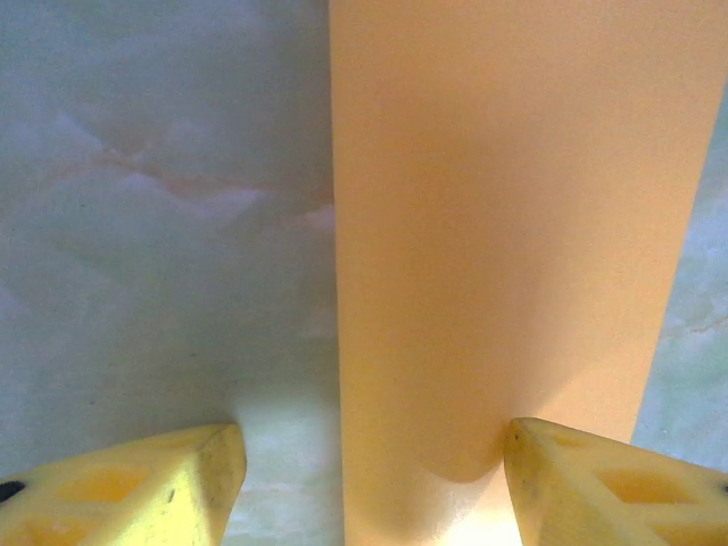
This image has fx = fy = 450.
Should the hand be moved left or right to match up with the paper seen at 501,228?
Right, that's it.

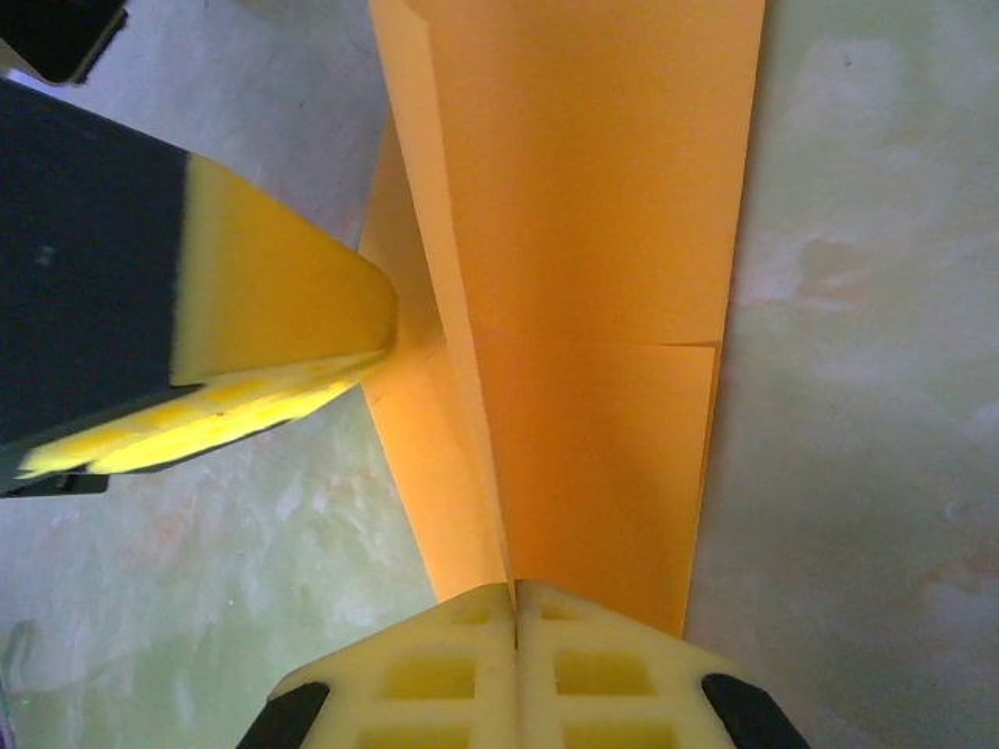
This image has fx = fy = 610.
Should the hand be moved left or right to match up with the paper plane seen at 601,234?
Right, that's it.

